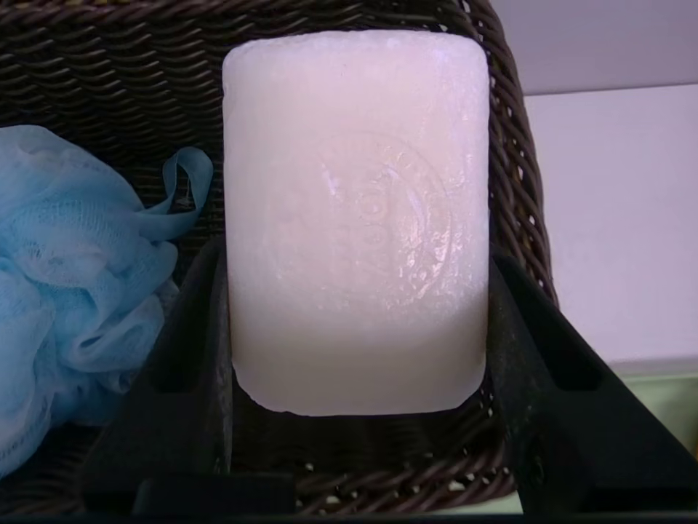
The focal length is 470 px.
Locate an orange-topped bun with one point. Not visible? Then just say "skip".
skip
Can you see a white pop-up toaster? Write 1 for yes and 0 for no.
0
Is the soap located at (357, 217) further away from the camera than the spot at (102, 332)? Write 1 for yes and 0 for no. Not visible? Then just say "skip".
0
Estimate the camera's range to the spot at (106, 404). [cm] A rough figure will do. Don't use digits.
eighteen centimetres
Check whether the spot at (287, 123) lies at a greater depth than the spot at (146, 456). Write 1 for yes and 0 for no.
1
